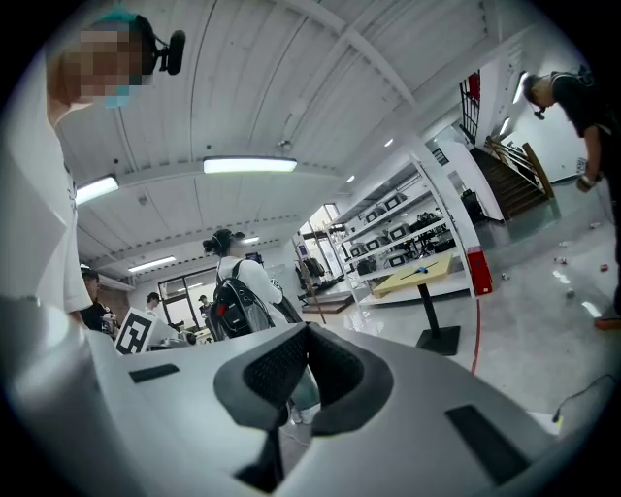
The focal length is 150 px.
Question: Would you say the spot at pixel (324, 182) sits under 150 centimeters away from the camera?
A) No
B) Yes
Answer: A

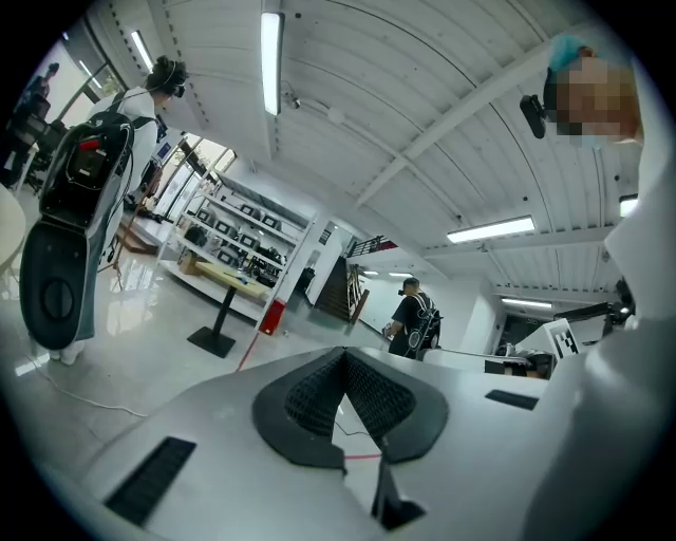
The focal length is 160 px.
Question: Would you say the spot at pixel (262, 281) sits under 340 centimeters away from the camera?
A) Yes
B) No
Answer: A

